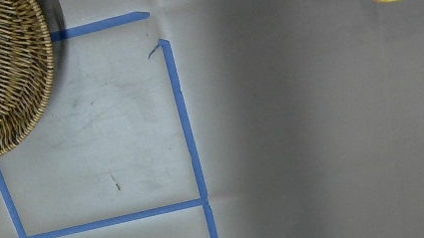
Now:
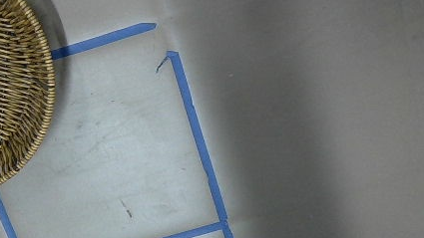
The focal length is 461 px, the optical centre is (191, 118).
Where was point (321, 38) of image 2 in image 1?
[302, 34]
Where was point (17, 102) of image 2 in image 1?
[17, 79]
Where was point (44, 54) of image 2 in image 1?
[44, 38]
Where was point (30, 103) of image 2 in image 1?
[29, 81]
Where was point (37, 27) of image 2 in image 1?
[38, 12]
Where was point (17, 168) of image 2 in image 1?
[16, 142]
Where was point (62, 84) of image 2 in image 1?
[60, 65]
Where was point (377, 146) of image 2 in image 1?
[348, 136]
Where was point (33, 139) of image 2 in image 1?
[32, 116]
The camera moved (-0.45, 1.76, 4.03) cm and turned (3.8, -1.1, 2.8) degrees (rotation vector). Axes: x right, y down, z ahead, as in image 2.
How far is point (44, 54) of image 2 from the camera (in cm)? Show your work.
In image 1: (44, 38)
Lens distortion: small
Corrected for the turn = (44, 38) rotated by (-3.8, 1.1, -2.8) degrees = (52, 76)
Parallax in y = 76 − 54 = 22 px
Pixels from centre = 76 − 118 = -42 px
Depth = (focal length × move down − pixels from centre × move ahead) / parallax = (461 × 1.76 − (-42) × 4.03) / 22 = (811.36 − (-169.26)) / 22 = 980.62 / 22 = 44.6 cm
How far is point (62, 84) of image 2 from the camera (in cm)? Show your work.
In image 1: (60, 65)
Lens distortion: small
Corrected for the turn = (60, 65) rotated by (-3.8, 1.1, -2.8) degrees = (68, 102)
Parallax in y = 102 − 84 = 18 px
Pixels from centre = 102 − 118 = -16 px
Depth = (focal length × move down − pixels from centre × move ahead) / parallax = (461 × 1.76 − (-16) × 4.03) / 18 = (811.36 − (-64.48)) / 18 = 875.84 / 18 = 48.7 cm
